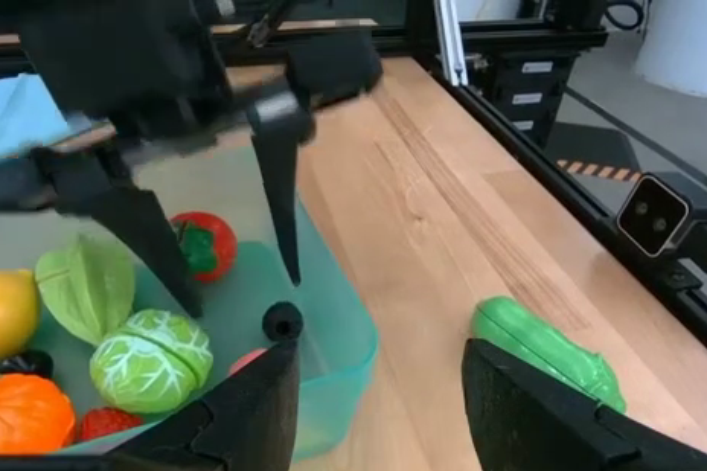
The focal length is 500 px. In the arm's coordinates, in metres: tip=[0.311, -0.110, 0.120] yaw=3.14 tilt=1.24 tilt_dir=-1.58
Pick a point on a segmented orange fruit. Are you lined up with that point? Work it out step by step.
Segmented orange fruit: at (6, 416)
Going straight down, the gripper lands: below the picture
Offset right in the picture ≈ -0.141 m
Offset up in the picture ≈ 0.044 m
Picture right, in the arm's axes = (cos(yaw), sin(yaw)) = (cos(3.14), sin(3.14)) = (-1.000, 0.002)
Picture up, in the arm's axes = (-sin(yaw), cos(yaw)) = (-0.002, -1.000)
Move = offset right × picture right + offset up × picture up = -0.141 × (-1.000, 0.002) + 0.044 × (-0.002, -1.000) = (0.141, -0.044) m
Goal = tip + move = (0.311, -0.110) + (0.141, -0.044) = (0.452, -0.154) m
Distance to move = √(0.141² + (-0.044)²) = 0.148 m
Lined up (within 0.02 m)? 0.148 ≥ 0.02, so no
